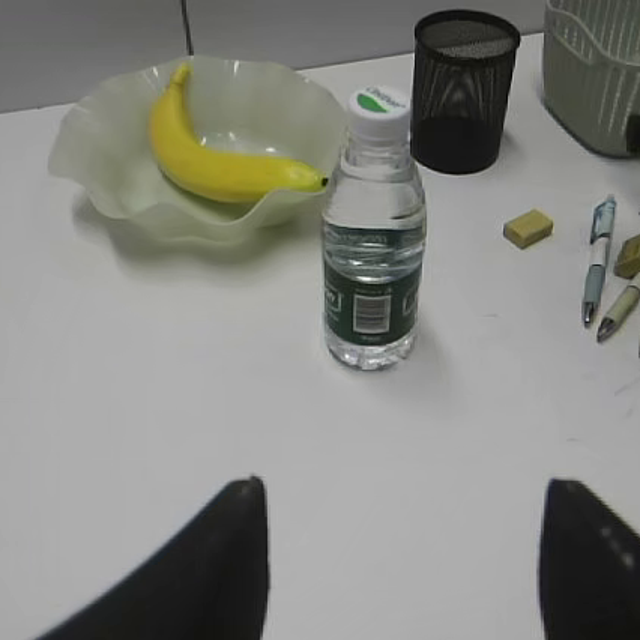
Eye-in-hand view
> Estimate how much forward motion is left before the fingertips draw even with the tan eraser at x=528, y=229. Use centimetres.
43.1 cm
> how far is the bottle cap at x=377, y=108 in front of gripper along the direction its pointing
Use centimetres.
25.6 cm
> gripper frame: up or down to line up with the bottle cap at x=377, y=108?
Up
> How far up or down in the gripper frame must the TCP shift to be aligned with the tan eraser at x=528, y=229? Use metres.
Down: 0.047 m
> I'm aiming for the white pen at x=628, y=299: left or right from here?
Right
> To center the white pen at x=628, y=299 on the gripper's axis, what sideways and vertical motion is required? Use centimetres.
Right: 15.6 cm / down: 8.2 cm
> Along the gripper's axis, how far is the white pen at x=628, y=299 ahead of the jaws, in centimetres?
37.1 cm
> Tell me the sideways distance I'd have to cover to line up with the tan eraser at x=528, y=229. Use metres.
Right: 0.097 m
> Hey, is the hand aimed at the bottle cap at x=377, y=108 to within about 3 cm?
No
